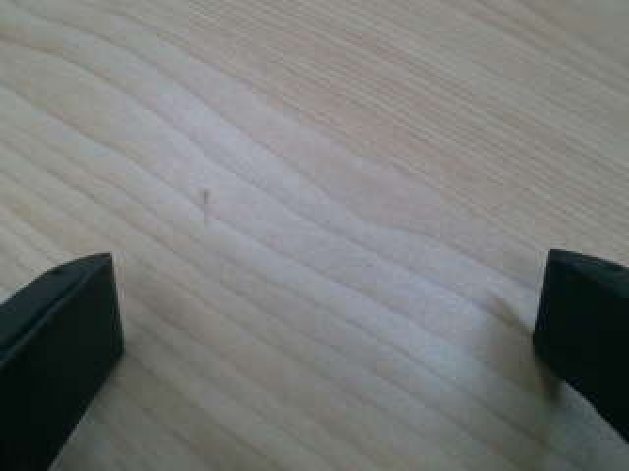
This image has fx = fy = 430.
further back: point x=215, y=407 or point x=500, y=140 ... Point x=500, y=140.
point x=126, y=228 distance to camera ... 10.3 cm.
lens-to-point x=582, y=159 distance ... 12.0 cm.
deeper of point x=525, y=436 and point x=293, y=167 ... Point x=293, y=167.
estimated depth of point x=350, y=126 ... 12.0 cm.
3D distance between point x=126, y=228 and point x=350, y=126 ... 6.5 cm.
